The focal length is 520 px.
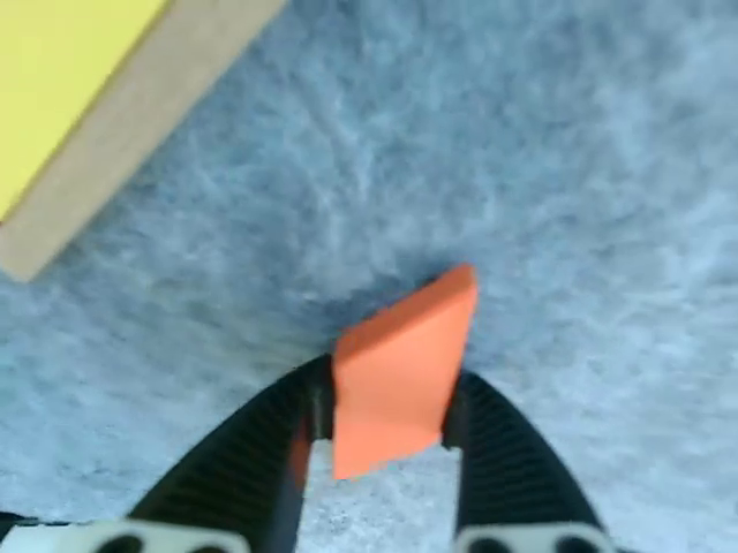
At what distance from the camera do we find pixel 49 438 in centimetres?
15.6

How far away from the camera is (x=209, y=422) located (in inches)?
5.23

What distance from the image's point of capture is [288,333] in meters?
0.107

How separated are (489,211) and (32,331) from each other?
0.365 ft

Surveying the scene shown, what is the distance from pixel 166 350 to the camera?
0.390 feet

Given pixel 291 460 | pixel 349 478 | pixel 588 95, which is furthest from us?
pixel 349 478

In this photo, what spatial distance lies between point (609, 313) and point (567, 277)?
0.010m

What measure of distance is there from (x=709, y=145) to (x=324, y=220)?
5.7 cm

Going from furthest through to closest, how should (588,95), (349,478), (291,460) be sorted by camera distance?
1. (349,478)
2. (291,460)
3. (588,95)

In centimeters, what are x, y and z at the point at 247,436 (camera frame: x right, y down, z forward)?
(-2.4, 2.8, 9.3)

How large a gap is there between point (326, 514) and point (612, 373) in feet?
0.307

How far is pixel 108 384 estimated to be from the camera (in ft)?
0.432

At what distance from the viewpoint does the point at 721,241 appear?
0.076 metres

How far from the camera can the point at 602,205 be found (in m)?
0.076

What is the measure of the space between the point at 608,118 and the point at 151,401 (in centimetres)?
12.1

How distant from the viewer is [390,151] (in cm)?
7.8

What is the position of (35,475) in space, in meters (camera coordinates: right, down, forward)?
(-0.116, 0.066, 0.174)

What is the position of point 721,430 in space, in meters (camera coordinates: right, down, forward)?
(0.064, 0.029, 0.098)

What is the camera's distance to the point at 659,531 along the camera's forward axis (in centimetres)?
12.2

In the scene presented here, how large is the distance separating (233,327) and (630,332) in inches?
3.00

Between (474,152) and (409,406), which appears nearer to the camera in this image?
(474,152)

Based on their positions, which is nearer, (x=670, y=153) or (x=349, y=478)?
(x=670, y=153)

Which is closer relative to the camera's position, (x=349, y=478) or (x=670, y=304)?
(x=670, y=304)
